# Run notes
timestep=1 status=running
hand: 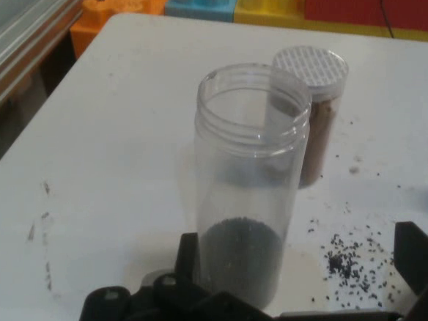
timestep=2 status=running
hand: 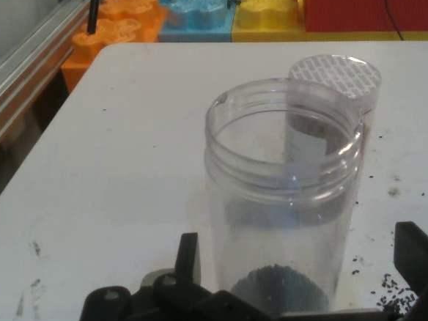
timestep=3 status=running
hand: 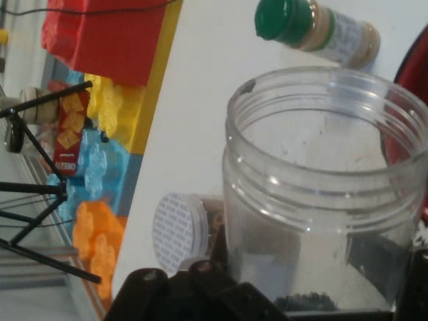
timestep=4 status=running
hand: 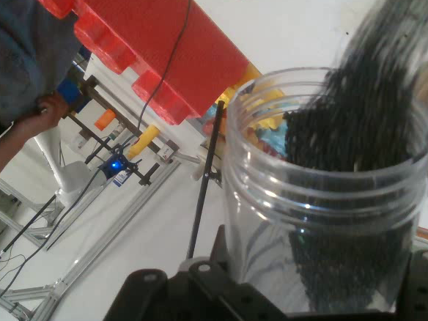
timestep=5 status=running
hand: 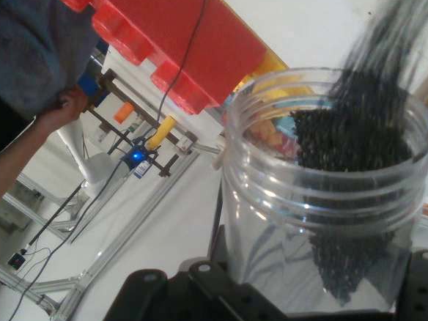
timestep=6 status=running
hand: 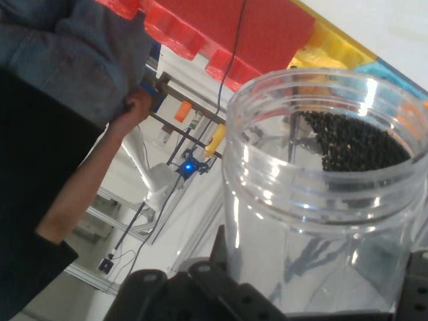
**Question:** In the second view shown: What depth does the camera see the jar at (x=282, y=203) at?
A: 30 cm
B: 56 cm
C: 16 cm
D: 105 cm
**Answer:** C: 16 cm

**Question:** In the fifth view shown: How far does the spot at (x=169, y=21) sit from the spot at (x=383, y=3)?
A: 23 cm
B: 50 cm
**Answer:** B: 50 cm

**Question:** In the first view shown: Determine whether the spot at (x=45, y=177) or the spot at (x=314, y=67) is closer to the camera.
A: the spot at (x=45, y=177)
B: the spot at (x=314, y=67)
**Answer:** B: the spot at (x=314, y=67)

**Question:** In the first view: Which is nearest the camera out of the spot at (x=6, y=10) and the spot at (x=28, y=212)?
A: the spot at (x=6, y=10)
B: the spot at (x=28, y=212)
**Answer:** B: the spot at (x=28, y=212)

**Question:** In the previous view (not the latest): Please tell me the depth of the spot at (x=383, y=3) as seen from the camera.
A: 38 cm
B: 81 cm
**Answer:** A: 38 cm

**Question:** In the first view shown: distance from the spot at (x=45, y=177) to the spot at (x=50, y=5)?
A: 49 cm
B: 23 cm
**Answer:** A: 49 cm

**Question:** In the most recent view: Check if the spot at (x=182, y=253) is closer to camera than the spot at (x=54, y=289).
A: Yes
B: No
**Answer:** A: Yes

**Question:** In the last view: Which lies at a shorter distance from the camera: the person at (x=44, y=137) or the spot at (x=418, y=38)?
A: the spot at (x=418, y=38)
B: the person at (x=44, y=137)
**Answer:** A: the spot at (x=418, y=38)

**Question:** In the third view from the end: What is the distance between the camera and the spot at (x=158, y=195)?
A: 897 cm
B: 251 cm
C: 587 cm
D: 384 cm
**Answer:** B: 251 cm

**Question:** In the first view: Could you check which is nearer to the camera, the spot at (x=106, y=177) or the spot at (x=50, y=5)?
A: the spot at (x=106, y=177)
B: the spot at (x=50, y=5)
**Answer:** A: the spot at (x=106, y=177)

